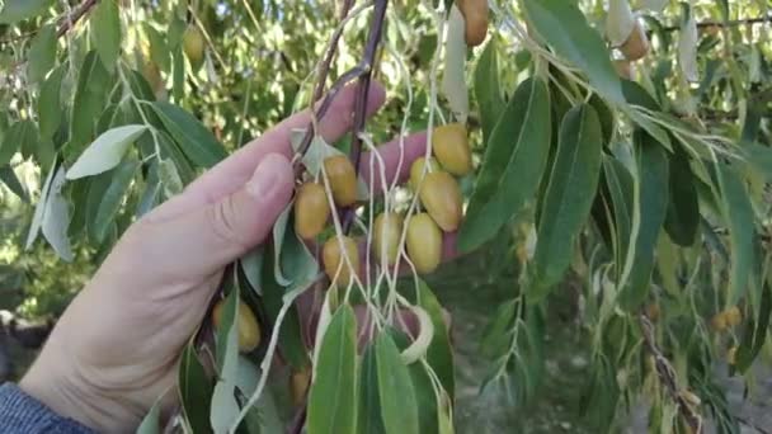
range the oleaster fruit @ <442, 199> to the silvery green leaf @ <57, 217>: 26.9 cm
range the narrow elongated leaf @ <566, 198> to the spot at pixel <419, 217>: 5.6 cm
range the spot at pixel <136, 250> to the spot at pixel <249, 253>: 7.2 cm
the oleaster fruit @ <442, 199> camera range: 62.0 cm
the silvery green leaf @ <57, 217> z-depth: 81.5 cm
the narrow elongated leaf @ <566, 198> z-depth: 61.8 cm
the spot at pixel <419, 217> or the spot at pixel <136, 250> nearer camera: the spot at pixel <419, 217>
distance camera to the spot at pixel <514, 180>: 62.2 cm
